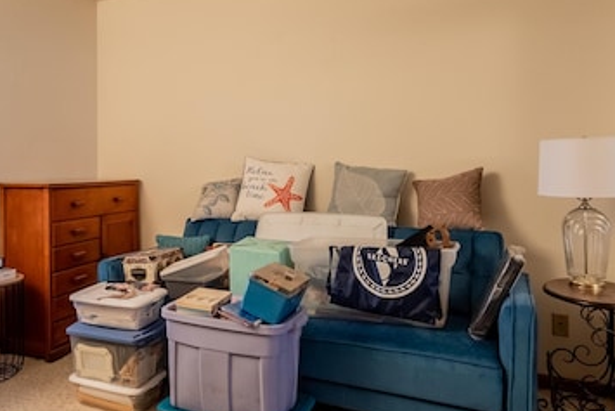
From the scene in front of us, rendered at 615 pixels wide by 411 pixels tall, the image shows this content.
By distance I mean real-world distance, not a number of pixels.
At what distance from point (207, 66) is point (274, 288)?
2.19 meters

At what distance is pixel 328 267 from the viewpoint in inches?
99.3

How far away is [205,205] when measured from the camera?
333cm

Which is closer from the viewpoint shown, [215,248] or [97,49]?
[215,248]

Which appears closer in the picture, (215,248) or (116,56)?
(215,248)

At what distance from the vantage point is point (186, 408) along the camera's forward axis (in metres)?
2.12

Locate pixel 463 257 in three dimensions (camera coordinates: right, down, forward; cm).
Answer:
(76, 26, 271)

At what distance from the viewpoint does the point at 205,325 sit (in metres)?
2.03

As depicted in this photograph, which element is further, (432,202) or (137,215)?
(137,215)

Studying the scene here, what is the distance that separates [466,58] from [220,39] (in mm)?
1625

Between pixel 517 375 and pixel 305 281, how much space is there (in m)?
0.86

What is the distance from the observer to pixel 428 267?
2.37 meters

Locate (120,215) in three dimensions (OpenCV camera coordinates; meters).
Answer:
(-1.37, 0.07, 3.56)

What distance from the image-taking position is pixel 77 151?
3.68m

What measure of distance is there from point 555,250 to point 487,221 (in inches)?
14.2

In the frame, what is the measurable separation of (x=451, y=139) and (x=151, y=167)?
213 cm

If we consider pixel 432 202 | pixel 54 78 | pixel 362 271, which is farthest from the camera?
pixel 54 78

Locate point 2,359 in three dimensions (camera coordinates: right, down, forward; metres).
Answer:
(-1.90, 0.96, 2.95)

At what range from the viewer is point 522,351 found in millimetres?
2082

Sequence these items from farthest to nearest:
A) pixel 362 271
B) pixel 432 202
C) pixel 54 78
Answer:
pixel 54 78 > pixel 432 202 > pixel 362 271

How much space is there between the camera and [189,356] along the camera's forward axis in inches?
82.0

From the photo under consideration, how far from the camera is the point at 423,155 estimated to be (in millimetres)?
3148

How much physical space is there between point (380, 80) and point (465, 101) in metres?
0.50
